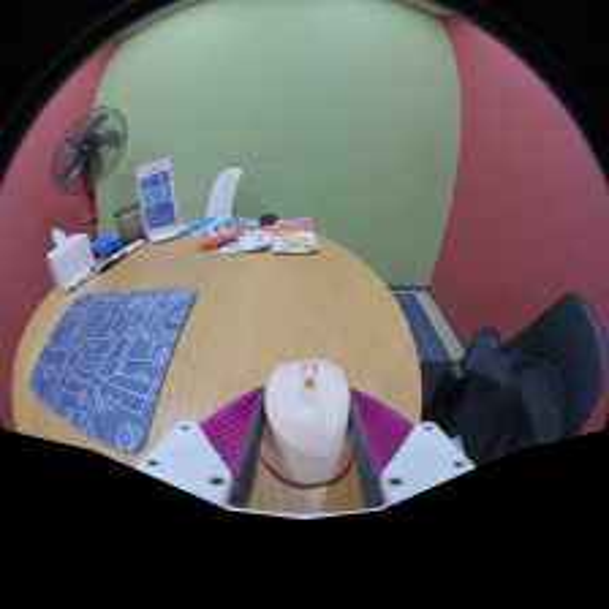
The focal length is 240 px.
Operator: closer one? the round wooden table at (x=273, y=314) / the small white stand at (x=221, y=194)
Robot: The round wooden table.
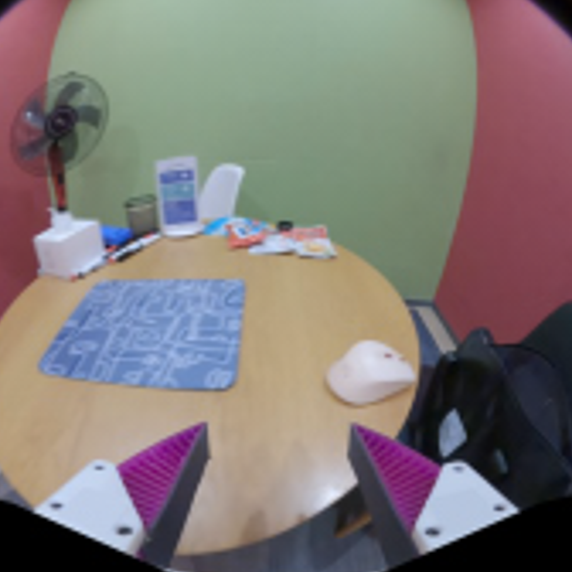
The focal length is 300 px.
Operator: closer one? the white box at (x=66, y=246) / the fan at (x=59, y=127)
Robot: The white box.
